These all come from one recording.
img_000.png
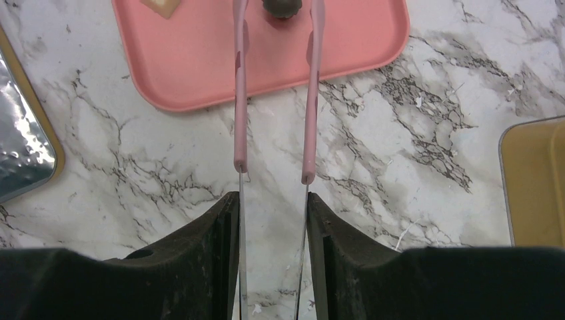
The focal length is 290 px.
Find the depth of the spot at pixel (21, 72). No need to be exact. roughly 0.22 m
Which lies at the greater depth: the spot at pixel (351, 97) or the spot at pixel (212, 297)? the spot at pixel (351, 97)
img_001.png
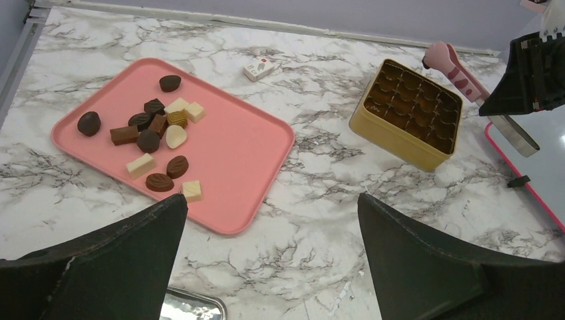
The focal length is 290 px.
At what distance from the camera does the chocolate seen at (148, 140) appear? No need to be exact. roughly 0.41 m
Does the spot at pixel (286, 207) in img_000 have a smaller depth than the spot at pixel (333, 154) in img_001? yes
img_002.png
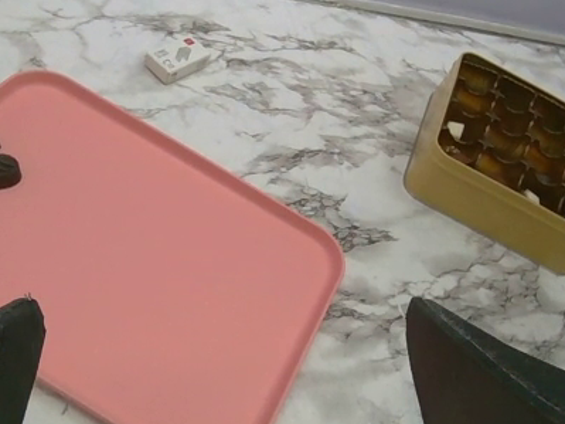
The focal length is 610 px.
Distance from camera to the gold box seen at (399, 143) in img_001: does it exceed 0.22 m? yes
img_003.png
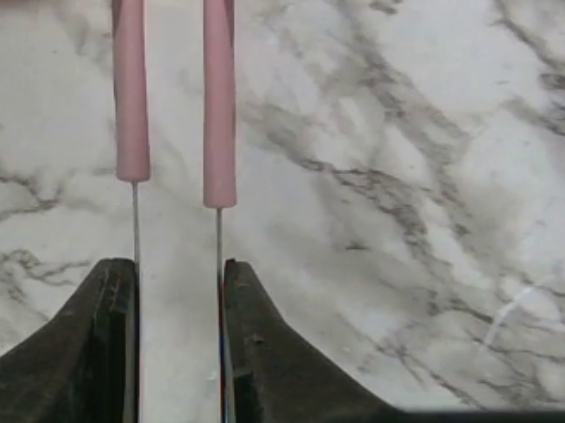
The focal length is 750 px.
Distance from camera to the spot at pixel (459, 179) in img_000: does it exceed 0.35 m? no
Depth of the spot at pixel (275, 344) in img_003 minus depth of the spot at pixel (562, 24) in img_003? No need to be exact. roughly -0.15 m
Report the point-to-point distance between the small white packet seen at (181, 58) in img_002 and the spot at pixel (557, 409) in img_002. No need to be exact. roughly 0.52 m
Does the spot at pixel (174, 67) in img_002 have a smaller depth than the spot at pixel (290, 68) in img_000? no
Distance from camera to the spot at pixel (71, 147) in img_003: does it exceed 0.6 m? no
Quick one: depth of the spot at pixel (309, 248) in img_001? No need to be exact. roughly 0.41 m
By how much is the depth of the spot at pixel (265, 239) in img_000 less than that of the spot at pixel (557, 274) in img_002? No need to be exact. 0.34 m
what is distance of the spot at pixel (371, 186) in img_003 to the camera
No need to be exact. roughly 0.26 m
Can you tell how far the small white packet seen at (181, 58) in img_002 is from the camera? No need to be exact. roughly 0.56 m
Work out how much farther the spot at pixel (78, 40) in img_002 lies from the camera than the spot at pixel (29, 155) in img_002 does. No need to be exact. roughly 0.10 m
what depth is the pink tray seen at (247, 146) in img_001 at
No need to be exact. roughly 0.46 m
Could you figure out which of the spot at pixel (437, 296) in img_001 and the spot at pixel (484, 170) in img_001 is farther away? the spot at pixel (484, 170) in img_001
